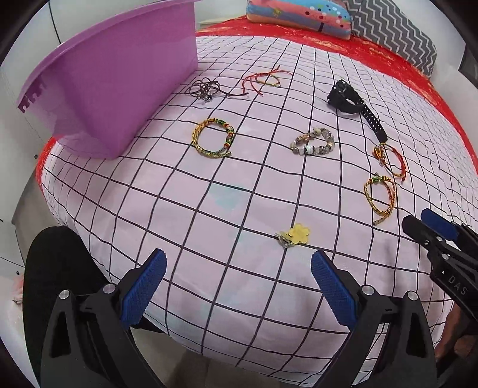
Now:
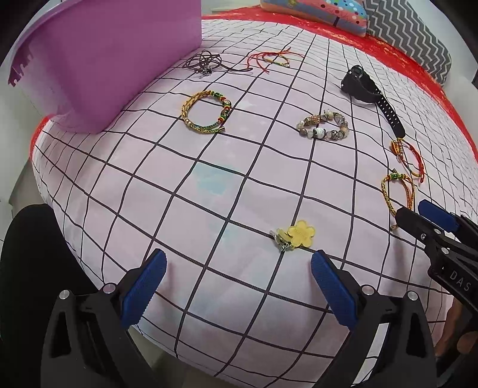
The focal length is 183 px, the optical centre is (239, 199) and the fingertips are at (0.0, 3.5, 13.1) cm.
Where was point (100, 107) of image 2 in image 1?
[115, 135]
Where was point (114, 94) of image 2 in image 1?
[127, 123]
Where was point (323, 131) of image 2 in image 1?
[312, 148]
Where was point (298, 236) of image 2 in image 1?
[297, 236]
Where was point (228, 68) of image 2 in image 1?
[226, 93]
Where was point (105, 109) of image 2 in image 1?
[120, 137]
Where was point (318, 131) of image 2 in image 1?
[308, 149]
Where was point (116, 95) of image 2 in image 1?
[128, 123]
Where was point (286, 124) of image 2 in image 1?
[281, 145]
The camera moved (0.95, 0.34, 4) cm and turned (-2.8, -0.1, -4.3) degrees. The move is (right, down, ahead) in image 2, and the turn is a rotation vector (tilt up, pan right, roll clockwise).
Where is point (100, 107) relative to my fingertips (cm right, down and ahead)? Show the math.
Match in image 1: (115, 135)
Lens distortion: too large to triangulate
Depth by eye ≈ 15.4 cm
Right of the camera ≈ -16.9 cm
Down from the camera ≈ -11.2 cm
Offset = (right, down, depth) − fingertips = (-16.9, -11.2, 15.4) − (0.0, 3.5, 13.1) = (-16.9, -14.7, 2.3) cm
Would closing now pinch that exact spot? no
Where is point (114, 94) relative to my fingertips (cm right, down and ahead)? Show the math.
Match in image 1: (127, 123)
Lens distortion: too large to triangulate
Depth by eye ≈ 16.4 cm
Right of the camera ≈ -15.9 cm
Down from the camera ≈ -13.5 cm
Offset = (right, down, depth) − fingertips = (-15.9, -13.5, 16.4) − (0.0, 3.5, 13.1) = (-15.9, -17.0, 3.3) cm
Would closing now pinch that exact spot? no
